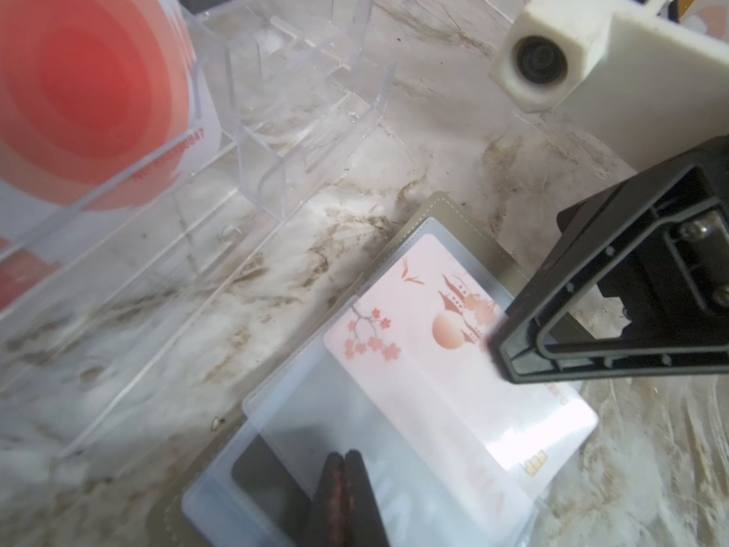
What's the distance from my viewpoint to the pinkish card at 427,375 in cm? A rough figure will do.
roughly 11 centimeters
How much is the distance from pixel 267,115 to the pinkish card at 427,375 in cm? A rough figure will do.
roughly 13 centimeters
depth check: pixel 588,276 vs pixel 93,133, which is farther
pixel 588,276
